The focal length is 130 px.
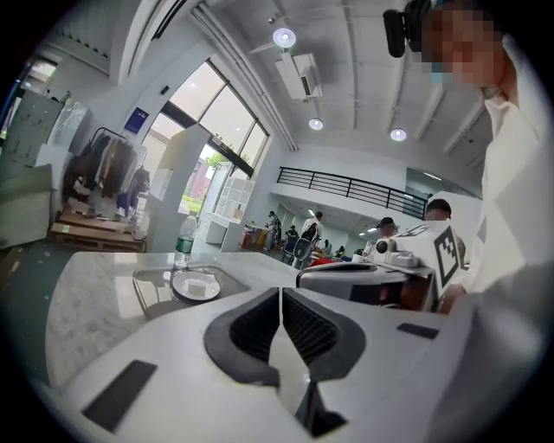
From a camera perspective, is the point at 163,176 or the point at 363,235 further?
the point at 363,235

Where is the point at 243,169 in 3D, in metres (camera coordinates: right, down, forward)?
(-1.228, -1.821, 4.308)

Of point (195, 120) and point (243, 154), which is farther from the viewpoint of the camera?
point (243, 154)

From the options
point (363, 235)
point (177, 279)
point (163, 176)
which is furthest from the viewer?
point (363, 235)

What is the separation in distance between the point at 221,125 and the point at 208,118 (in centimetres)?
46.6

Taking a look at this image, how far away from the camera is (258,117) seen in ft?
13.018

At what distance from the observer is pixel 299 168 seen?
17.666 feet

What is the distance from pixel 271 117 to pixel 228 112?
1.676 meters

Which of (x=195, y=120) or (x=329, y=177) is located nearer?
(x=195, y=120)

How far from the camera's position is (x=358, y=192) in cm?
432.1

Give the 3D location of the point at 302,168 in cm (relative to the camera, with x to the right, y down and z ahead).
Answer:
(102.5, -227.0, 532.4)

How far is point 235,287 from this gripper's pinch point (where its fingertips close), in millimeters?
449

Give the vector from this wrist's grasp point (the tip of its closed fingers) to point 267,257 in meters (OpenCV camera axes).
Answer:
(-0.101, 0.262, 0.985)

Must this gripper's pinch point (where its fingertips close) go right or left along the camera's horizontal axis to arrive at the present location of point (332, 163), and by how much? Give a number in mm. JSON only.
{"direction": "right", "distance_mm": 2211}

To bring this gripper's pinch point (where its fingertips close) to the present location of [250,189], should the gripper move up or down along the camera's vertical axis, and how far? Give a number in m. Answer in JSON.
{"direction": "up", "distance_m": 0.862}

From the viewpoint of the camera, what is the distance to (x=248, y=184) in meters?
3.237

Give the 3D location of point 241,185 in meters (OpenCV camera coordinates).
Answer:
(-0.969, -0.935, 3.301)

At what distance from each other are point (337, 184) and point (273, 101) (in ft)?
12.226

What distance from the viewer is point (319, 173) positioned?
4.966m

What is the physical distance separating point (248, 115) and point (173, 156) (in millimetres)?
3663

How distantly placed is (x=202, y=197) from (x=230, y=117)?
2708 millimetres

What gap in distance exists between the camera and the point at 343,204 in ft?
13.987

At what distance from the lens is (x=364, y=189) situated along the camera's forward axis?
13.886 feet

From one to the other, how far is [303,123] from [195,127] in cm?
544.0

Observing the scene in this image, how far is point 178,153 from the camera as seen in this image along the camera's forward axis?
4.339ft

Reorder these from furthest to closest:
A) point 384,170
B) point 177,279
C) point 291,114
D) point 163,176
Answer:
point 291,114
point 384,170
point 163,176
point 177,279

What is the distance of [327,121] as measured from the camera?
459.0 centimetres
